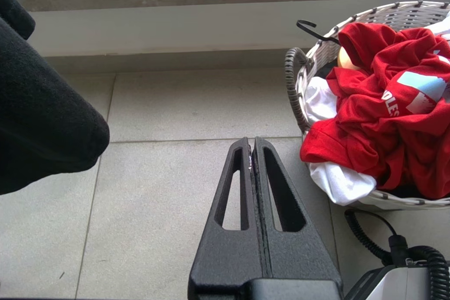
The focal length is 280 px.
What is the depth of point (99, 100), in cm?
83.5
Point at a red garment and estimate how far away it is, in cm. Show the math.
Pixel: (413, 132)
Endpoints: (396, 186), (425, 28)
Size in the image = sqrt((425 - 396)^2 + (186 - 28)^2) = 161 px
True size: about 19.3 cm
Depth = focal length * true size / size in the image = 280 * 19.3 / 161 = 33.6 cm
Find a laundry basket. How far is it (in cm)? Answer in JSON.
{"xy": [413, 14], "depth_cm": 48.9}
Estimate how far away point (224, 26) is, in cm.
70.7
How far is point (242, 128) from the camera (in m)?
0.779
